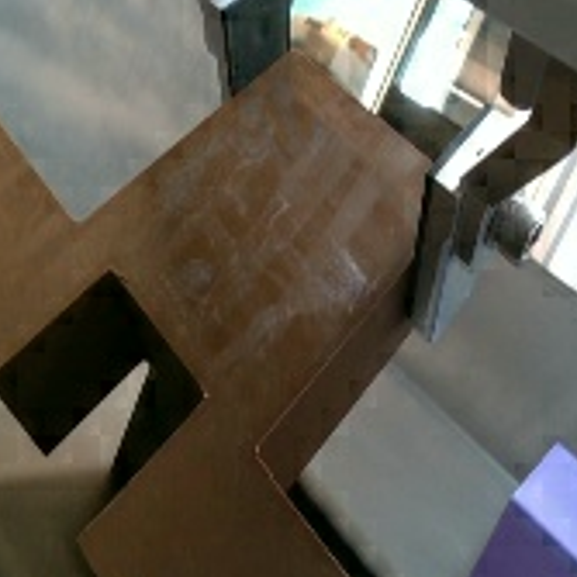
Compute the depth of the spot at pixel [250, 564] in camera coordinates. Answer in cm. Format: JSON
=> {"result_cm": 8.5}
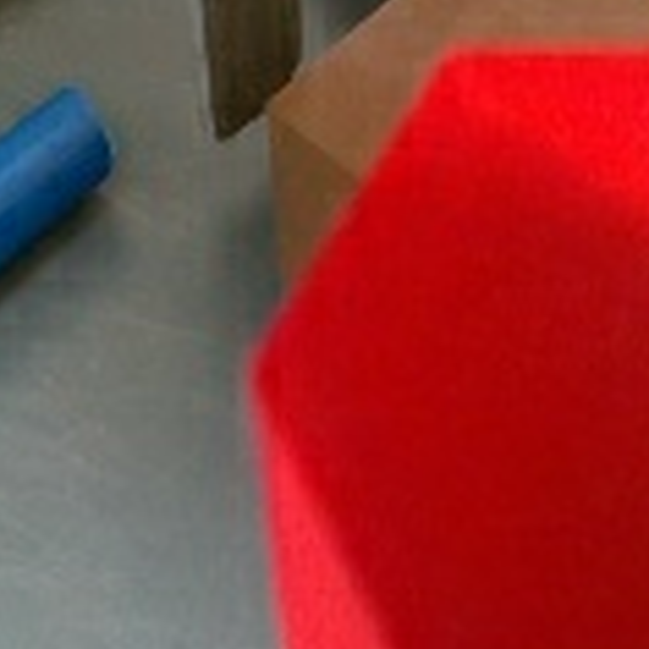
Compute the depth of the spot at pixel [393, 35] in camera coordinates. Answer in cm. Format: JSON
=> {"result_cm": 15.2}
